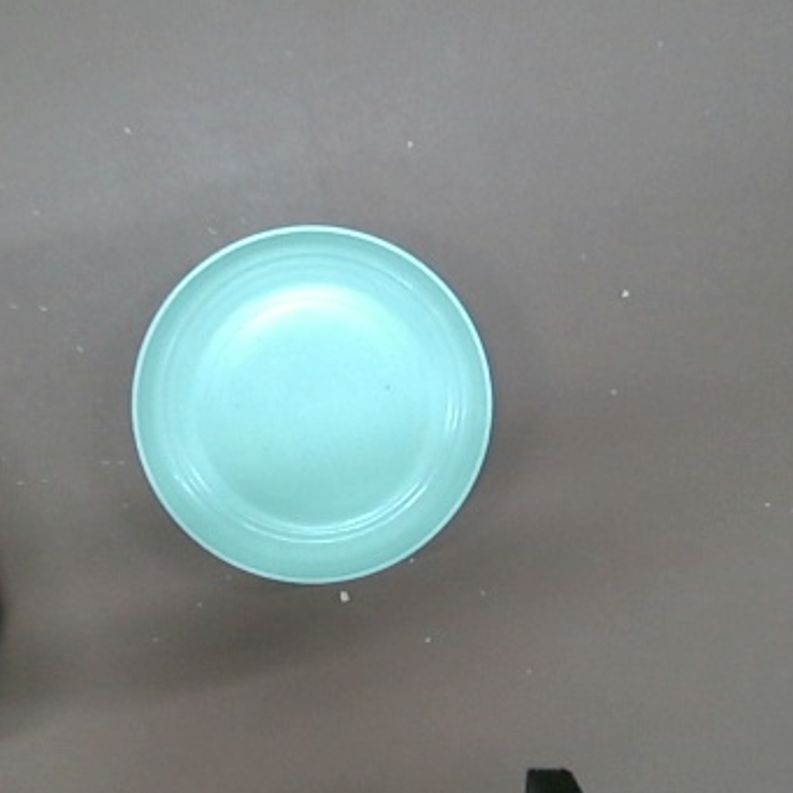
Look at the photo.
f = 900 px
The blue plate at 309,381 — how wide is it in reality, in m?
0.198
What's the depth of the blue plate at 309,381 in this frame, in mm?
510
